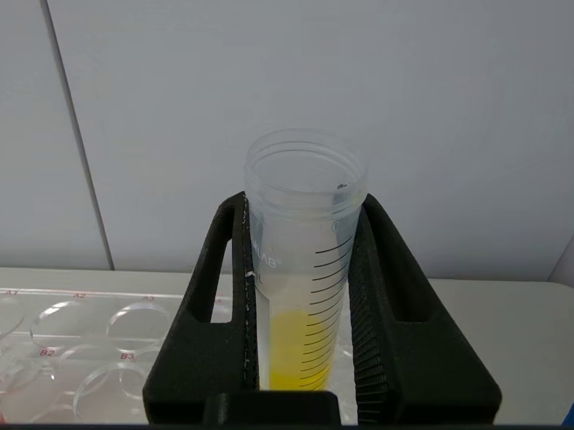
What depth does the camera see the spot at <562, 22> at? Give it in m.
Roughly 0.250 meters.

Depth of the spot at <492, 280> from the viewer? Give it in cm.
Depth: 36.2 centimeters.

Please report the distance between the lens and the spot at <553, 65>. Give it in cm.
The depth is 26.4 centimeters.

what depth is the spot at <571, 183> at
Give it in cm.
The camera is 31.4 centimeters from the spot at <571, 183>.

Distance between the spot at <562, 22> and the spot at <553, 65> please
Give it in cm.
Just about 2.5 centimeters.

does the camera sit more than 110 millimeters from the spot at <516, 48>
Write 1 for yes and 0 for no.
1

